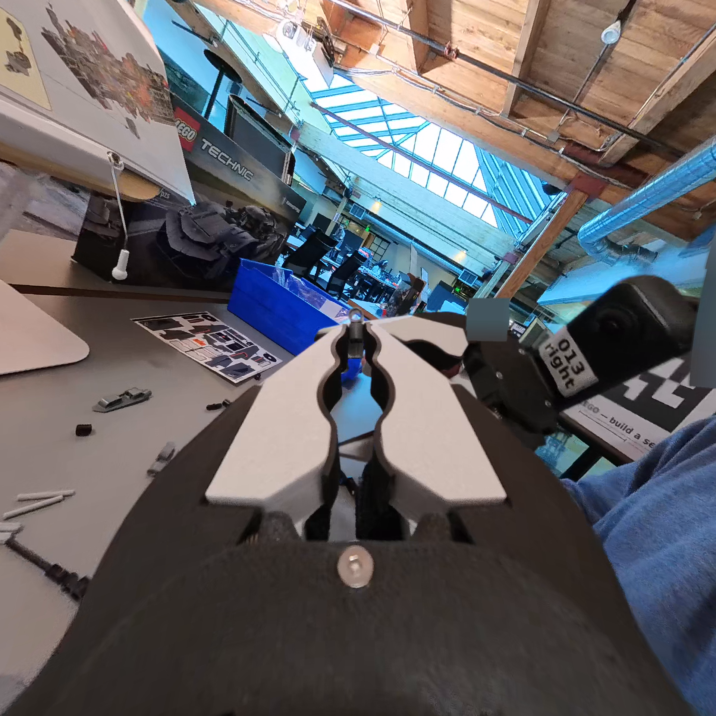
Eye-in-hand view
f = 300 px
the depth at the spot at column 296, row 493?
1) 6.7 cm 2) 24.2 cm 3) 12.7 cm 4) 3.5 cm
1
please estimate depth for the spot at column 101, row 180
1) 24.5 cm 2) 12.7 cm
1
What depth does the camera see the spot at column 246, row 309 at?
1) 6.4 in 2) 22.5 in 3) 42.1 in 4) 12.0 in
2
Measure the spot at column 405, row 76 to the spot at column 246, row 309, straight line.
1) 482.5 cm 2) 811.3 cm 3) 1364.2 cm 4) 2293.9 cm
1
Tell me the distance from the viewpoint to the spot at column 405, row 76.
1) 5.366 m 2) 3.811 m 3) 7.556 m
2
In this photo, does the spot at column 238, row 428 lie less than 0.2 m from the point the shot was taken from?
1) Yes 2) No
1
